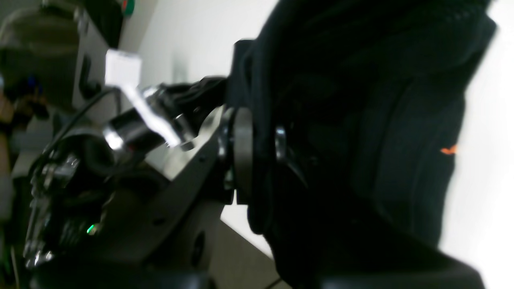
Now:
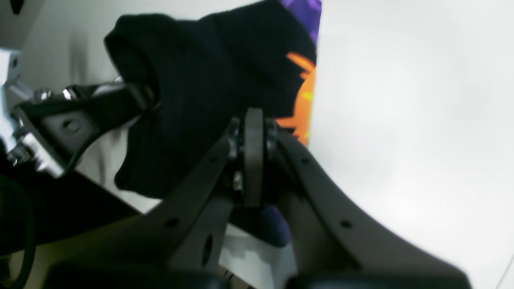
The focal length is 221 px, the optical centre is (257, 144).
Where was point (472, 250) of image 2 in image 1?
out of view
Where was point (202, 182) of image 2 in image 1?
on the gripper
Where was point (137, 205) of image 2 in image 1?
hidden
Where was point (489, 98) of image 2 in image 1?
out of view
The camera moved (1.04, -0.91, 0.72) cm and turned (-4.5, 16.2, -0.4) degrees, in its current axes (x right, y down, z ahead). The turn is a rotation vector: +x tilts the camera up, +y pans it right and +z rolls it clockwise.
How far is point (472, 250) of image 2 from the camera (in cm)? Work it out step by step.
Same point in image 1: out of view, so can't triangulate
Estimated depth ≈ 16.7 cm
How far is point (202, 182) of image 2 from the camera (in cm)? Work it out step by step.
Same point in image 1: it moves with the camera, so can't triangulate
Estimated depth ≈ 7.4 cm
